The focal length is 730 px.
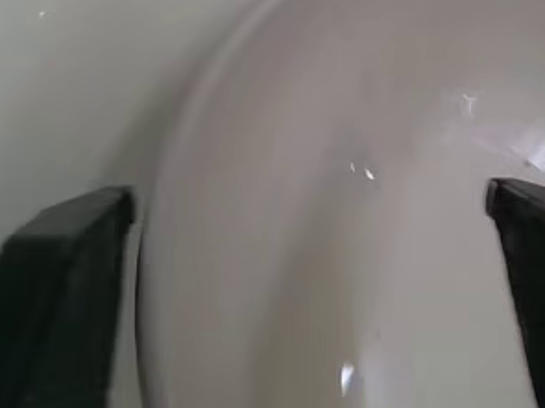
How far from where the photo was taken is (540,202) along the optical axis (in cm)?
9.0

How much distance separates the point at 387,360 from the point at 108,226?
0.229 ft

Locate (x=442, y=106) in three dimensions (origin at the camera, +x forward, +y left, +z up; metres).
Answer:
(0.147, -0.035, 0.020)

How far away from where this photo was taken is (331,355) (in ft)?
0.447

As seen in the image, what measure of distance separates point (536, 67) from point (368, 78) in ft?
0.113

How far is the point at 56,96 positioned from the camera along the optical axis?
162 mm

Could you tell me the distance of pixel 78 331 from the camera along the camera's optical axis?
0.245ft

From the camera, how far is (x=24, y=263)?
0.073 m

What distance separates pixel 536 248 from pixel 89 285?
52 millimetres

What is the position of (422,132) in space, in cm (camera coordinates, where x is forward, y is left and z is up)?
(14.6, -3.0, 1.5)

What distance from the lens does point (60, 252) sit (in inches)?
2.92

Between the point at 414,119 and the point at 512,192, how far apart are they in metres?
0.050

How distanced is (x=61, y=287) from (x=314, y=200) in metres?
0.076

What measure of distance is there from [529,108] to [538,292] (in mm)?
70

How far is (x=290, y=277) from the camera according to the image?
0.448 ft

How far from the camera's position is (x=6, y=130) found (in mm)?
160

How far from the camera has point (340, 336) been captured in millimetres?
137

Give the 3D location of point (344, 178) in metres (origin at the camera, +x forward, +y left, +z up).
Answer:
(0.143, -0.014, 0.005)
